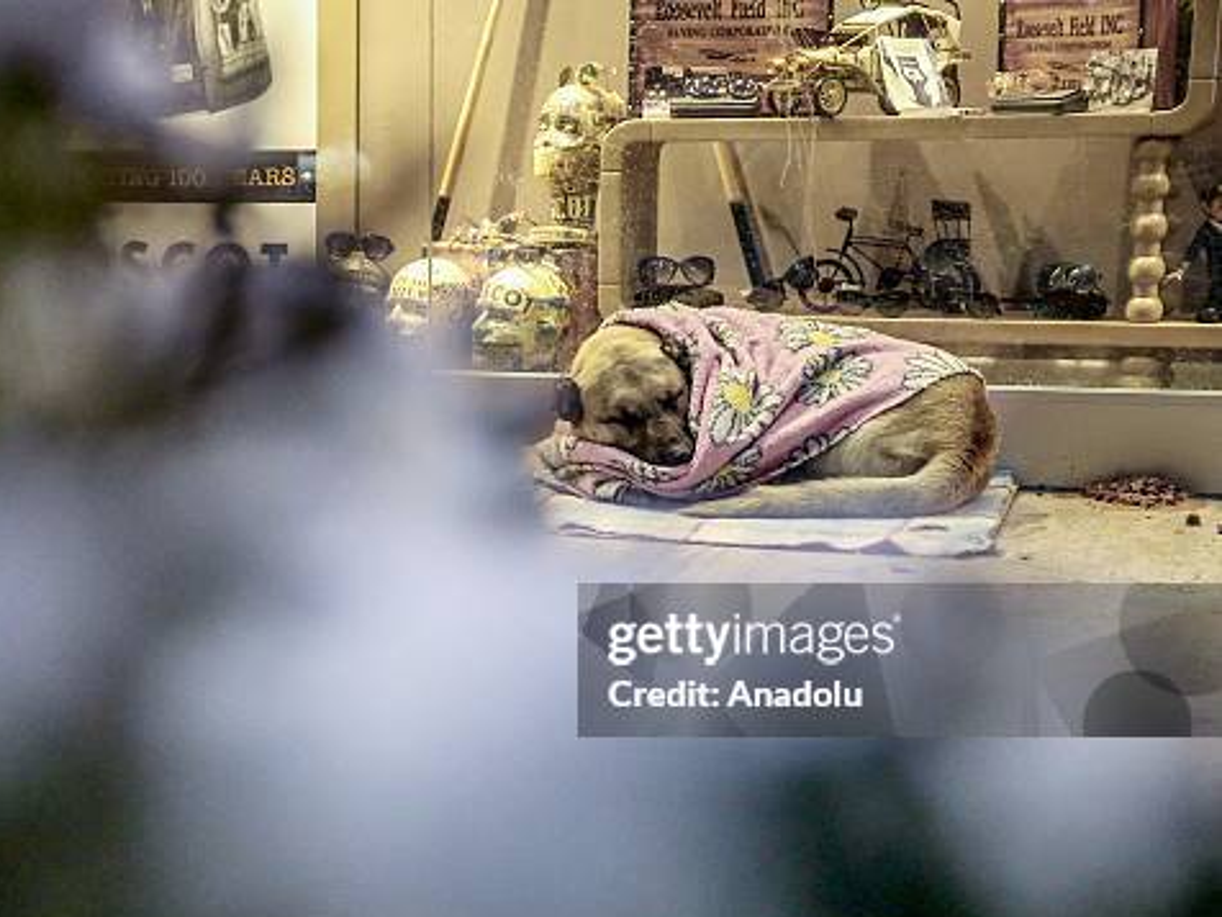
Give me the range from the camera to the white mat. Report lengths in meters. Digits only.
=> 4.52
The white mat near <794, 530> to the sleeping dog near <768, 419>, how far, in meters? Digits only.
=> 0.53
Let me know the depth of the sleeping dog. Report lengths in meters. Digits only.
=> 5.00
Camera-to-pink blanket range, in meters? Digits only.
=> 4.86
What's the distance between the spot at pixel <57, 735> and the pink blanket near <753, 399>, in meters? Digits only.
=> 1.43
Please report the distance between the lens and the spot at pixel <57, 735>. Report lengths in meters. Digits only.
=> 4.56
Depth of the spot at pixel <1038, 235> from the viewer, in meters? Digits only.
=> 4.57
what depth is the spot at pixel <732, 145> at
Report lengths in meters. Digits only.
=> 4.67
